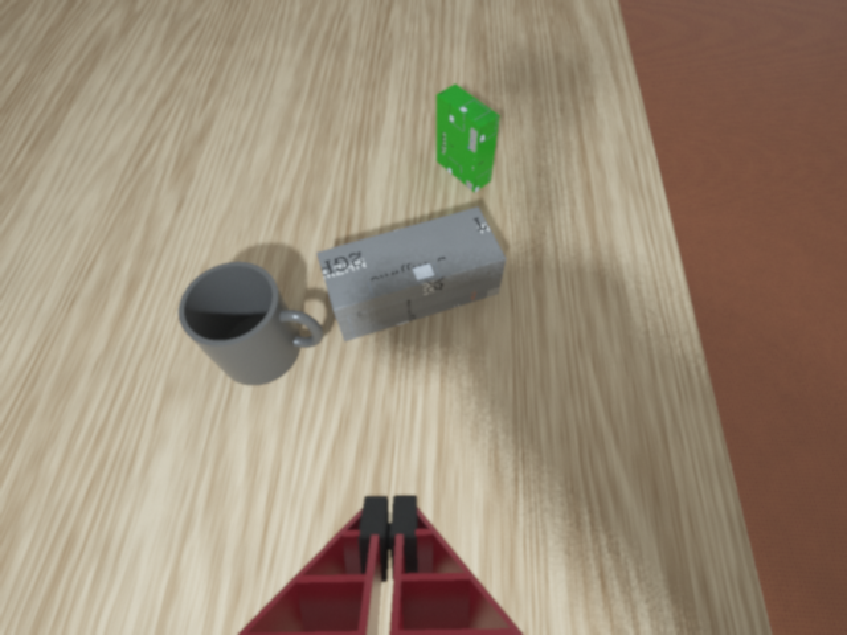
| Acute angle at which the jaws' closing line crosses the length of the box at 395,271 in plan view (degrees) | 18 |
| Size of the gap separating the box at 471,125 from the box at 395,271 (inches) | 2.9 |
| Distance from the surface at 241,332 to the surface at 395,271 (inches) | 6.5 |
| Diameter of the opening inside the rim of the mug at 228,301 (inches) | 2.8 |
